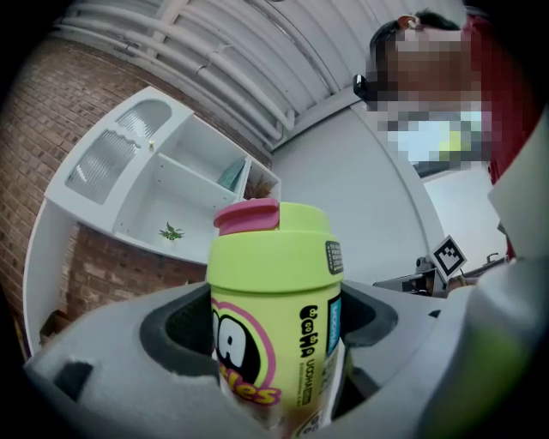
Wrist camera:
What's the range from the camera to the surface at (298,285)?

0.060 meters.

quick q: the cup at pixel (274,317) under 0.02 meters from the cam? Reply YES or NO.

NO.

How far into the scene is the surface at (250,203), counting from the camera?

0.077 meters.

Give an estimate of the distance between the surface at (362,159) and the surface at (361,143).

0.168 meters.

